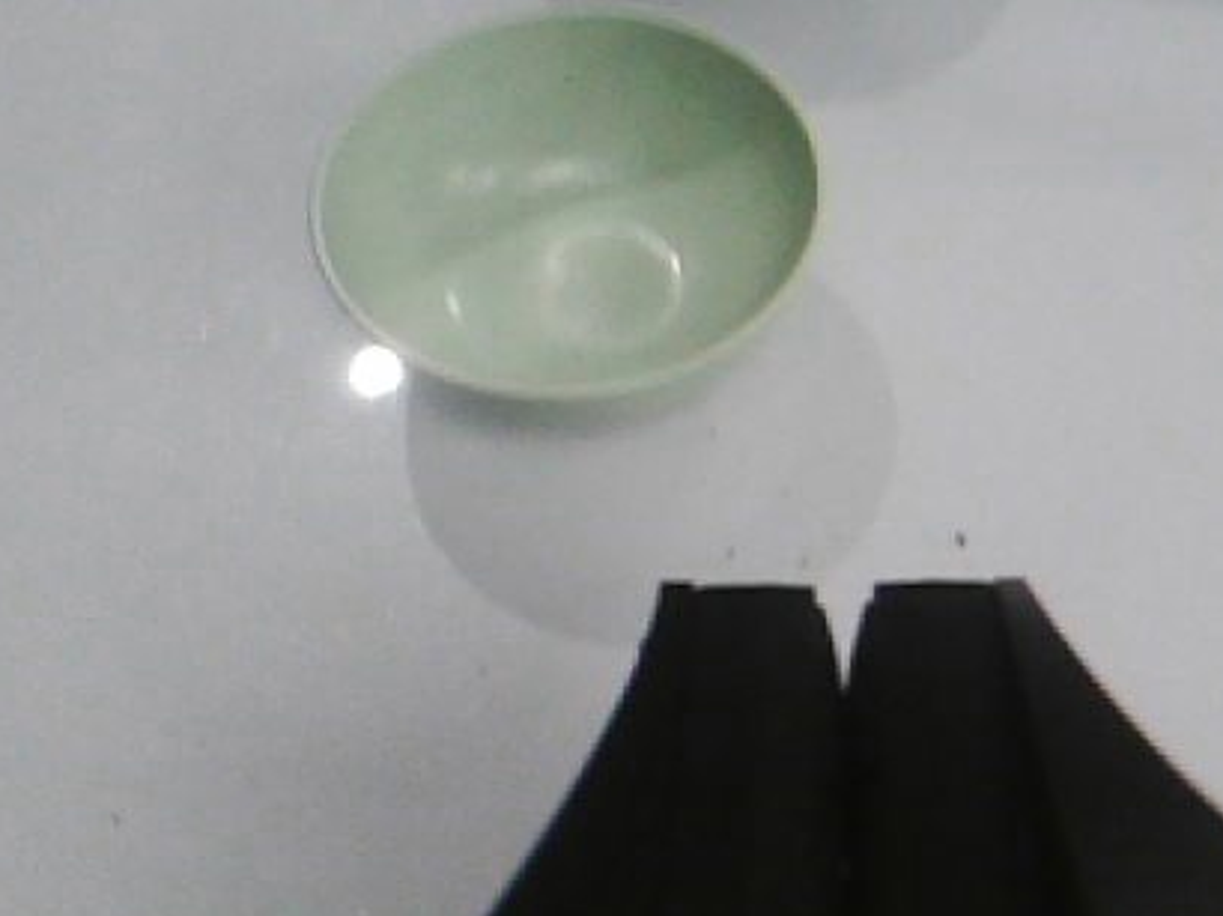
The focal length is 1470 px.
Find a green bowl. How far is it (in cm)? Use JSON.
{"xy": [571, 210], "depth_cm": 46.7}
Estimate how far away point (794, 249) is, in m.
0.406
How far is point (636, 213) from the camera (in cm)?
46.6
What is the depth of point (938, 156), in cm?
48.8
